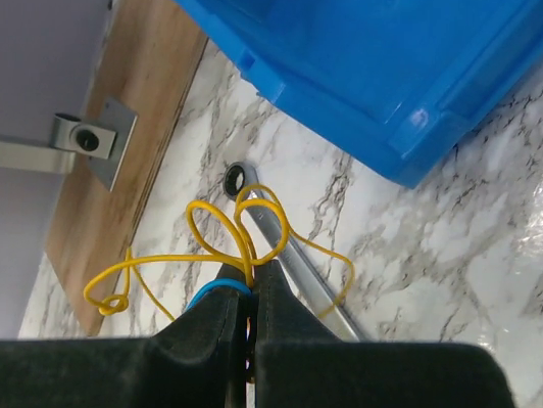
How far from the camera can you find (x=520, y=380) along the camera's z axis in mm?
190

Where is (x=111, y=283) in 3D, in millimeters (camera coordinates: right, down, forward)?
(-190, 95, 473)

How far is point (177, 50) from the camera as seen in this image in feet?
1.411

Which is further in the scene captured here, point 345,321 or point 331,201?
point 331,201

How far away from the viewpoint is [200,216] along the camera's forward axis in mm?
382

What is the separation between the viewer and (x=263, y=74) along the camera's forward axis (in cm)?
18.1

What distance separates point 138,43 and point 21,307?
1.684ft

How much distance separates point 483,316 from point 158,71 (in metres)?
0.397

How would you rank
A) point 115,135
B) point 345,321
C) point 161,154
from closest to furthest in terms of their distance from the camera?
point 345,321
point 161,154
point 115,135

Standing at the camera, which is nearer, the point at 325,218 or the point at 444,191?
the point at 444,191

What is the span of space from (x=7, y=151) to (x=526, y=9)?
0.468 metres

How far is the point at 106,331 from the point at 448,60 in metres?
0.455

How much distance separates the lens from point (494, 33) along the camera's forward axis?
0.556 ft

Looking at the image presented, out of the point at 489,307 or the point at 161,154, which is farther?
the point at 161,154

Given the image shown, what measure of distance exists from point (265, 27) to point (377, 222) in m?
0.192

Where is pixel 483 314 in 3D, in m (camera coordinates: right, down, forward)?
(0.111, 0.058, 0.206)

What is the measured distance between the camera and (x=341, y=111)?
198mm

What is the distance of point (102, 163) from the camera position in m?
0.510

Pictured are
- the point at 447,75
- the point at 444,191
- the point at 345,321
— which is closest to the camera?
the point at 447,75

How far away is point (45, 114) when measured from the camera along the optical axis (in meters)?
0.610

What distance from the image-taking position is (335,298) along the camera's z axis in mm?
265

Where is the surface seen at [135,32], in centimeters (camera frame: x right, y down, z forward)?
(-17.0, -21.4, 50.5)

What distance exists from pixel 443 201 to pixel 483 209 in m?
0.022
